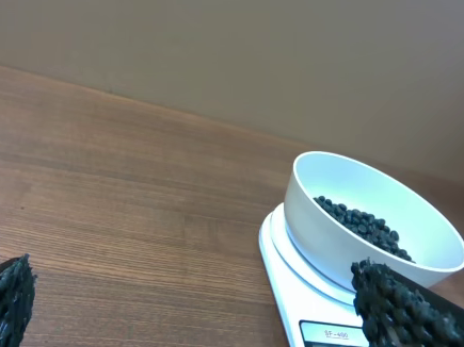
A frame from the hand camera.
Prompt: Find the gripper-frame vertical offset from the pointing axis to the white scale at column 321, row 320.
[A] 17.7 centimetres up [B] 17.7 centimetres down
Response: [B] 17.7 centimetres down

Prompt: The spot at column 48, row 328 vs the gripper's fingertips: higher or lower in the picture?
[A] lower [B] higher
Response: [A] lower

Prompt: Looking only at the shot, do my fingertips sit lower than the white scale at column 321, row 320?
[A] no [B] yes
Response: [A] no

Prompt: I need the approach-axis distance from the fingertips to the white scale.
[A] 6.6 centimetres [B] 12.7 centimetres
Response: [B] 12.7 centimetres

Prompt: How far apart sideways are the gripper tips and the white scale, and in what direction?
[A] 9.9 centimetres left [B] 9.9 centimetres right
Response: [B] 9.9 centimetres right

